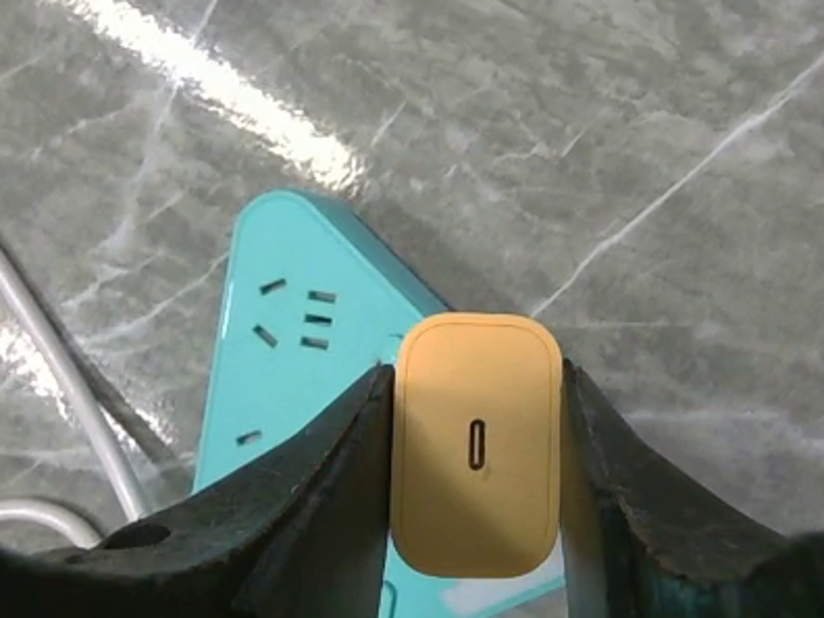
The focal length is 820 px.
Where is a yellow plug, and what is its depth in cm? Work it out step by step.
Location: (477, 425)
Opposite edges: (472, 577), (480, 315)
Size in pixels = sqrt((480 - 472)**2 + (577 - 315)**2) = 262 px
Physical size ~ 4.2 cm
Distance from the camera = focal length * physical size / size in pixels = 820 * 4.2 / 262 = 13.1 cm
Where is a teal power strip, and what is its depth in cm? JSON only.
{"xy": [319, 304], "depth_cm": 22.1}
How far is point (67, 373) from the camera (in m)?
0.244
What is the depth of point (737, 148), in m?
0.261
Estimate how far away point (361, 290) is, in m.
0.220
